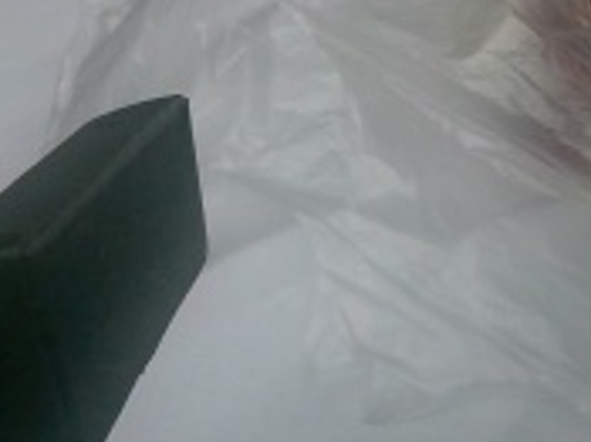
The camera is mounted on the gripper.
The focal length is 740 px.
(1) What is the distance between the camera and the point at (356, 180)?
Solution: about 30.4 cm
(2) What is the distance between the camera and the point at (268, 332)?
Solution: about 27.5 cm
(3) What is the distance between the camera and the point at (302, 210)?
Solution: about 30.4 cm
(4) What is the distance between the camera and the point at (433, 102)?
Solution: about 30.9 cm
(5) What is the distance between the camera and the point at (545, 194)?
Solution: about 28.9 cm
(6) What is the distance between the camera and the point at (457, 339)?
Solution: about 26.7 cm
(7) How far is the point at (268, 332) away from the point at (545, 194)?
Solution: about 12.2 cm
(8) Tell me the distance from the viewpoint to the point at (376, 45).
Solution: about 32.2 cm
